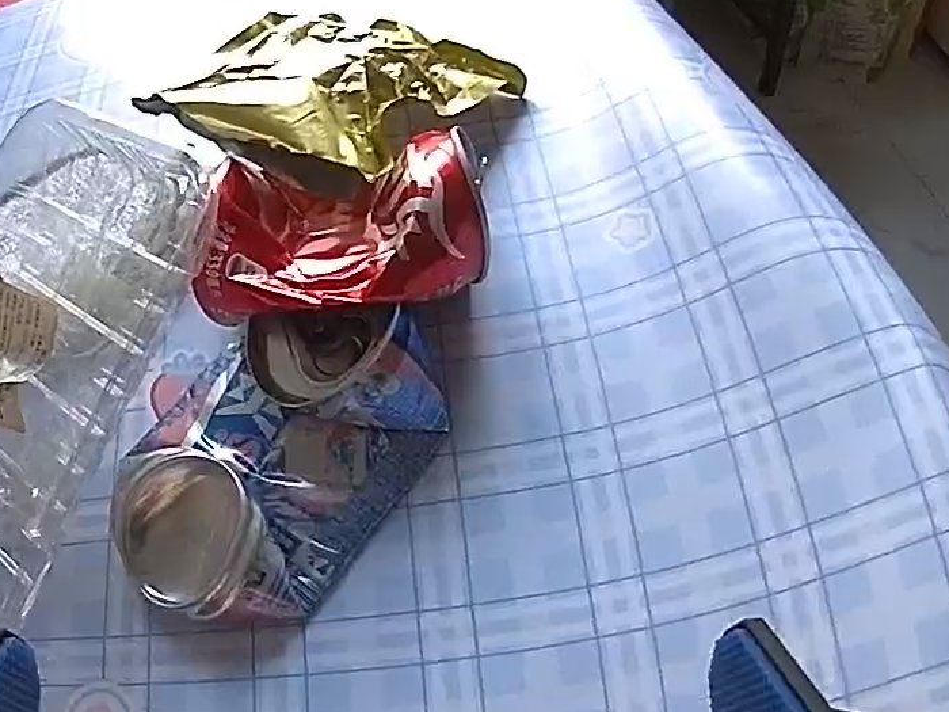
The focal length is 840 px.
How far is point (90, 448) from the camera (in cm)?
26.0
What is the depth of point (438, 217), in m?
0.254
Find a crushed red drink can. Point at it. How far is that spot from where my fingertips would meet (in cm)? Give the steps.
Where the fingertips would meet: at (375, 621), depth: about 12.9 cm
Crushed red drink can: at (286, 244), depth: about 27.3 cm
Forward = object depth - fingertip depth = 27.3 - 12.9 = 14.4 cm
Right of the fingertips: about -2.8 cm
Down from the fingertips: about -8.5 cm
Distance = sqrt(forward^2 + right^2 + down^2) = sqrt(14.4^2 + (-2.8)^2 + (-8.5)^2) = 17.0 cm
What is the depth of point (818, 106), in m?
1.291
